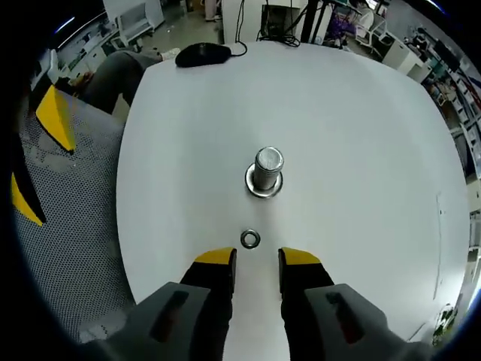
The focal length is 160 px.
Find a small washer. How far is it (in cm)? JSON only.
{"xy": [246, 232], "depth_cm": 15.4}
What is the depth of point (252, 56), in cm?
24.2
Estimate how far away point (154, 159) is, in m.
0.176
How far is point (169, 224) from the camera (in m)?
0.154
